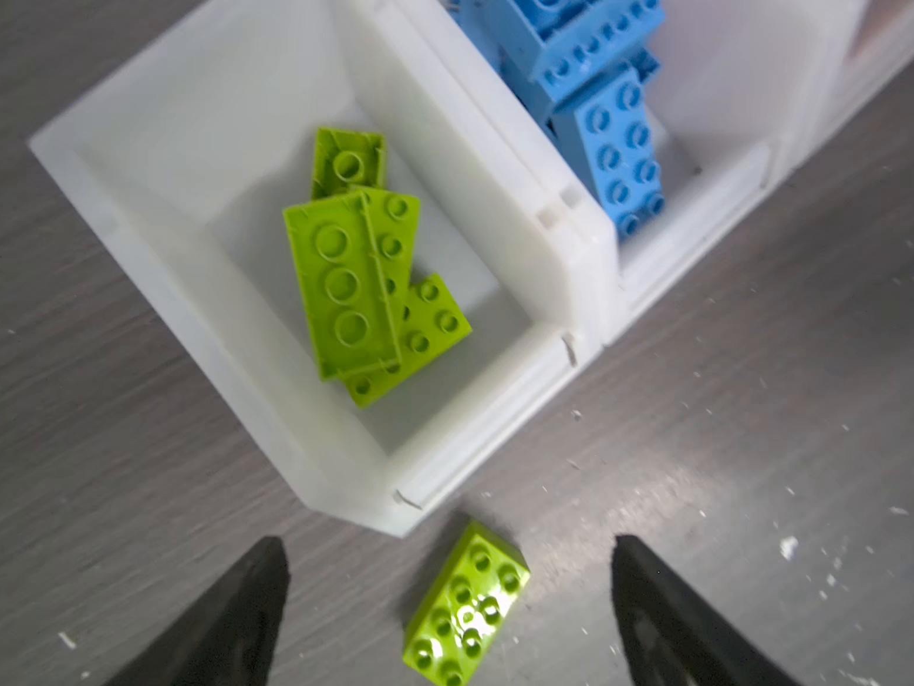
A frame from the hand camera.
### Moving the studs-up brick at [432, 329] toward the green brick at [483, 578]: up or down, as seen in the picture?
down

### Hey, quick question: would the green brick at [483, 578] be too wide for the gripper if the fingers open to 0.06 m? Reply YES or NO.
NO.

